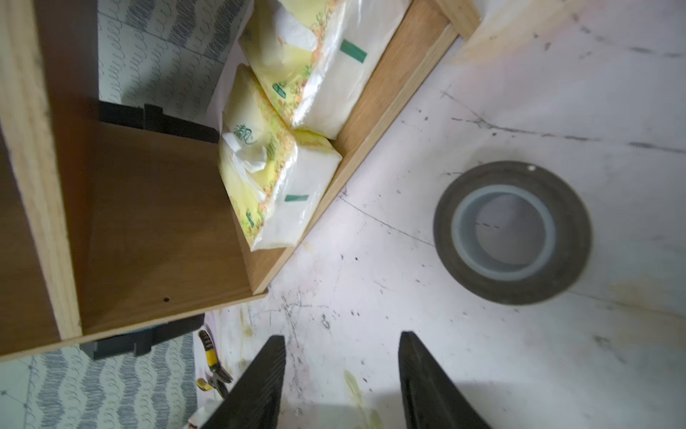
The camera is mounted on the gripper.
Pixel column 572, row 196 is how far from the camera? About 8.6 centimeters from the camera.
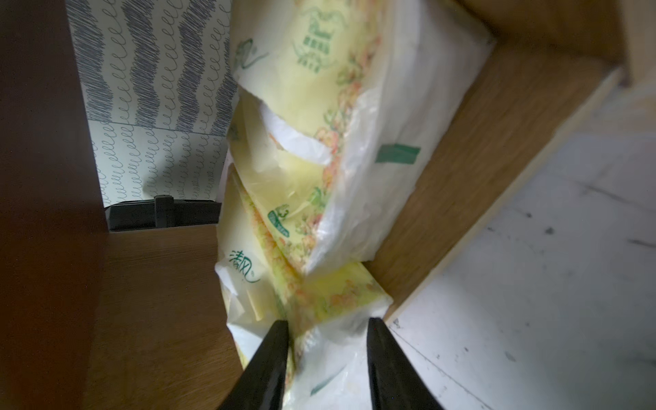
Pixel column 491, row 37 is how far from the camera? About 6.6 centimeters from the camera.
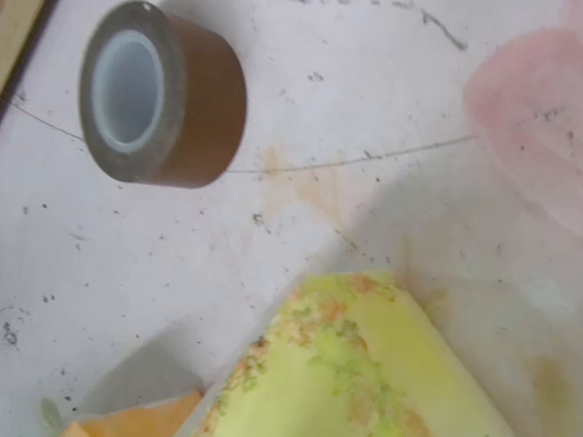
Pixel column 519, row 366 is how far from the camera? About 11.9 centimeters from the camera.
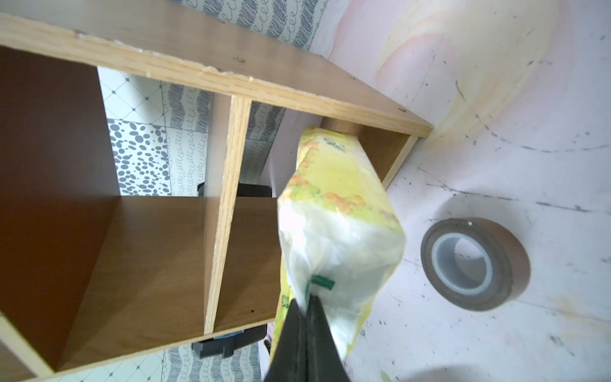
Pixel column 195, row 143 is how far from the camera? About 58.5 centimeters from the camera.
